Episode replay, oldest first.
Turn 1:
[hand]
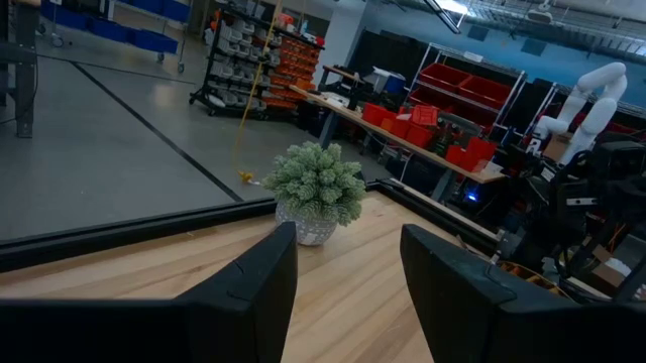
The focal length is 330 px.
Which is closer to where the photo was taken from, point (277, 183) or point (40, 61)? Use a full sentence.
Checking point (277, 183) against point (40, 61), the one with less depth is point (277, 183).
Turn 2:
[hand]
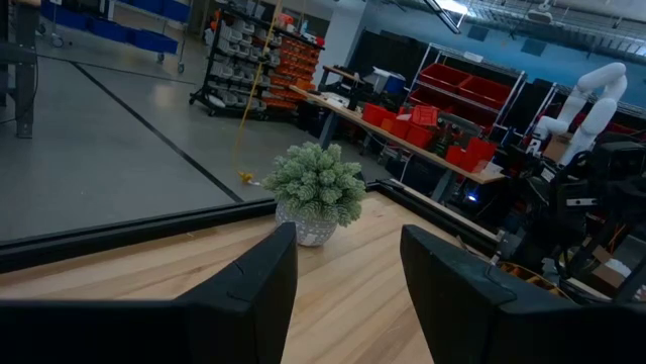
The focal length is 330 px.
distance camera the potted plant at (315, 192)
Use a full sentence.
Along the camera's viewing axis, the potted plant at (315, 192) is 425 mm out.
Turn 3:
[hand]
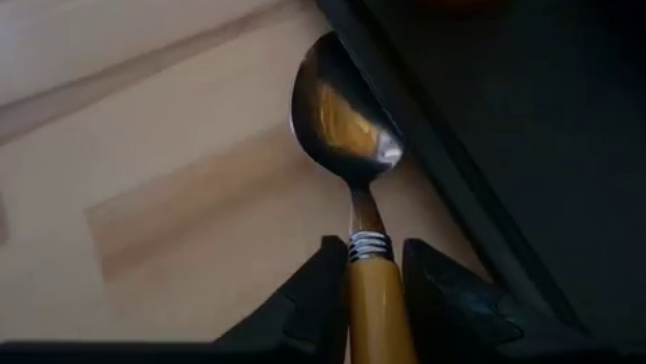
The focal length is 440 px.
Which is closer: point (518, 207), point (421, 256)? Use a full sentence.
Weighing point (518, 207) against point (421, 256) for camera distance, the nearer is point (421, 256).
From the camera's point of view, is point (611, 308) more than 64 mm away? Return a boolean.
True
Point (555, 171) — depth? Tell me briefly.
The photo places point (555, 171) at a depth of 152 mm.
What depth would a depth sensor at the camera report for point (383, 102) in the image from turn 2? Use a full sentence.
Seen from the camera, point (383, 102) in the image from turn 2 lies at a depth of 2852 mm.
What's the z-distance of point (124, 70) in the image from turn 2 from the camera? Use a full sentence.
Measured from the camera, point (124, 70) in the image from turn 2 is 4341 mm away.
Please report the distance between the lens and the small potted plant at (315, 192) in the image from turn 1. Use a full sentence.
The range from the camera to the small potted plant at (315, 192) in the image from turn 1 is 425 mm.
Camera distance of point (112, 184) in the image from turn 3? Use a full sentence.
The depth of point (112, 184) in the image from turn 3 is 169 mm.
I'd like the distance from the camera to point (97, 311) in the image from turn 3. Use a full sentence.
Point (97, 311) in the image from turn 3 has a depth from the camera of 157 mm.
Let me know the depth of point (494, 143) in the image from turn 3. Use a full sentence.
From the lens, point (494, 143) in the image from turn 3 is about 157 mm away.
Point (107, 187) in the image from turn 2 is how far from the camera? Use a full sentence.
Relative to the camera, point (107, 187) in the image from turn 2 sits at a depth of 1890 mm.
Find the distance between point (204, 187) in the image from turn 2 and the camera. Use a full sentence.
Relative to the camera, point (204, 187) in the image from turn 2 sits at a depth of 2297 mm.
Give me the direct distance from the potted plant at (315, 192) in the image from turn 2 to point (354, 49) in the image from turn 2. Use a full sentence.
The direct distance between the potted plant at (315, 192) in the image from turn 2 and point (354, 49) in the image from turn 2 works out to 5267 mm.
